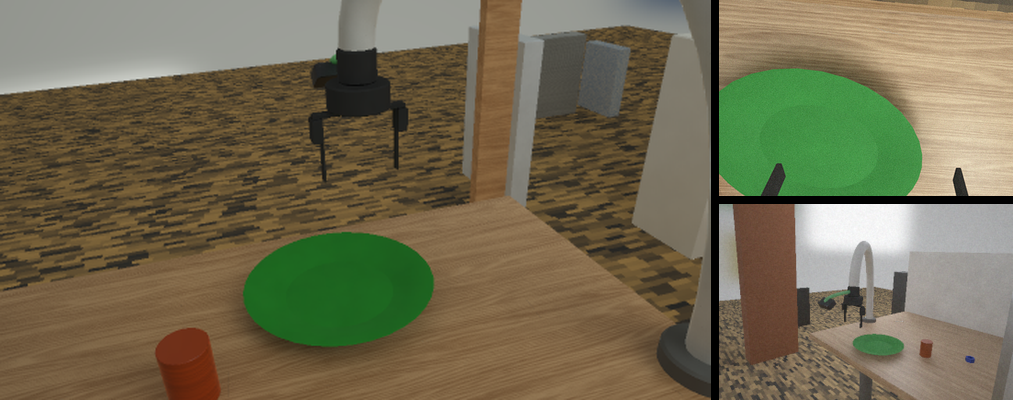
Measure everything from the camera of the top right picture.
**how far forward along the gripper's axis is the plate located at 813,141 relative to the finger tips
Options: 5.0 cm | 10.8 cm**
10.8 cm

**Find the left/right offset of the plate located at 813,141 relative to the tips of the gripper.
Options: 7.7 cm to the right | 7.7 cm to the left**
7.7 cm to the left

